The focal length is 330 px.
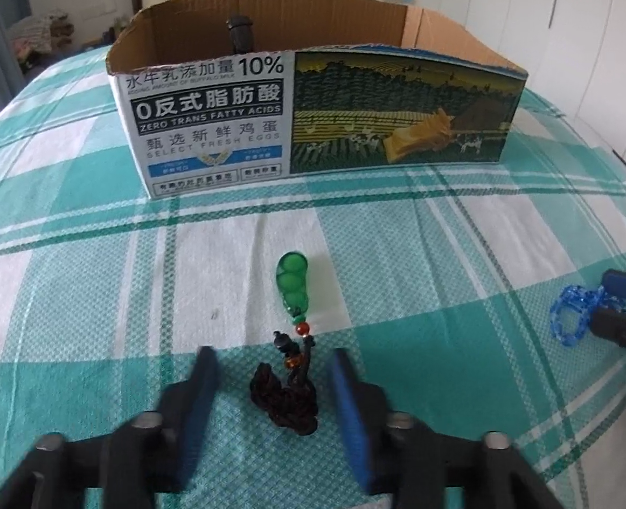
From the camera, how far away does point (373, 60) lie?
0.153 metres

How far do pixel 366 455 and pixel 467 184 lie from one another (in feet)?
0.678

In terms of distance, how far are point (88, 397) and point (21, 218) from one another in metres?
0.149

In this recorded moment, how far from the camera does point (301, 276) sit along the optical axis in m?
0.145

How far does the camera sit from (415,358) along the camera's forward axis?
0.131 m

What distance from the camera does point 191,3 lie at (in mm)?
235

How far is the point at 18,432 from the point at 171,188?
153mm

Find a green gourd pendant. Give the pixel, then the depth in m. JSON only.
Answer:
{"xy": [291, 284], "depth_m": 0.141}

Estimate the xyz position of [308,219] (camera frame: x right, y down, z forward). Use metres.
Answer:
(-0.002, -0.019, 0.178)

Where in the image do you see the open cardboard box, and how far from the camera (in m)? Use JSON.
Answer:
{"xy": [318, 115], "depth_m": 0.173}

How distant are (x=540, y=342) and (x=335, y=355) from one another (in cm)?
11.6

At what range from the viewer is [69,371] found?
0.350 ft

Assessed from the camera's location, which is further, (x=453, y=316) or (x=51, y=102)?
(x=51, y=102)

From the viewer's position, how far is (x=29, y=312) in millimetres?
120

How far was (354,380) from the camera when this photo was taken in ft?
0.320

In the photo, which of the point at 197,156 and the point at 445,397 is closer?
the point at 445,397

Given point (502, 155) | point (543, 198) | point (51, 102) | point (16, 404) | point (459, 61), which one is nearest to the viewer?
point (16, 404)

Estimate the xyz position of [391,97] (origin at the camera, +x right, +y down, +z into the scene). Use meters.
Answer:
(0.048, -0.091, 0.175)

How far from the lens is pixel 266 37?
0.953 feet

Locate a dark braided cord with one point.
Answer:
(289, 400)
